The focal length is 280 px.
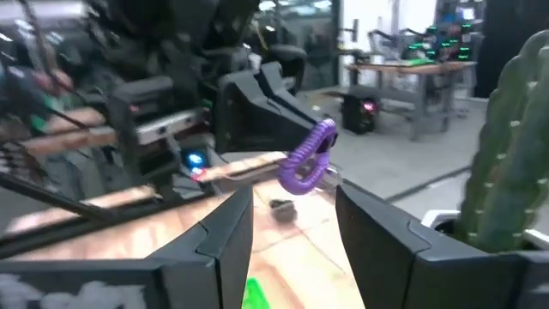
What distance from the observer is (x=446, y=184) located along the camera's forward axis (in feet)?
7.944

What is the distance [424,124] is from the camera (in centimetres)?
365.5

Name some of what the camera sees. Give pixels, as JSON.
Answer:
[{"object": "purple ring", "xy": [308, 159]}]

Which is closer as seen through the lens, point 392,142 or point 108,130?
point 108,130

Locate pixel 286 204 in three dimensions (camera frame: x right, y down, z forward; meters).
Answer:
(0.028, 0.115, 0.615)

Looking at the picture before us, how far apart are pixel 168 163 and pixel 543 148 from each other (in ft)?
1.008

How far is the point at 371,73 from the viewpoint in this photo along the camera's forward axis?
412.0 centimetres

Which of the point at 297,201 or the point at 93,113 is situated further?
the point at 93,113

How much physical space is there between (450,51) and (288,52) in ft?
14.193

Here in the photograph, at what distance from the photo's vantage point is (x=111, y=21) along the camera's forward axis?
0.217m

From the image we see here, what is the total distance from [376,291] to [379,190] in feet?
8.337

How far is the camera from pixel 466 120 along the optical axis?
401.8 cm

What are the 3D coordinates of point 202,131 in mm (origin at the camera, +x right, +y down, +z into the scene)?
(-50, -14, 194)

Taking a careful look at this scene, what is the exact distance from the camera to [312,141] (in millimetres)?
169

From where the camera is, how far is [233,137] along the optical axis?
0.200 m

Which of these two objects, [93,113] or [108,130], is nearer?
[108,130]

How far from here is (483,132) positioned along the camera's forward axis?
0.286 metres

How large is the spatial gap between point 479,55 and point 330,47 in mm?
2346
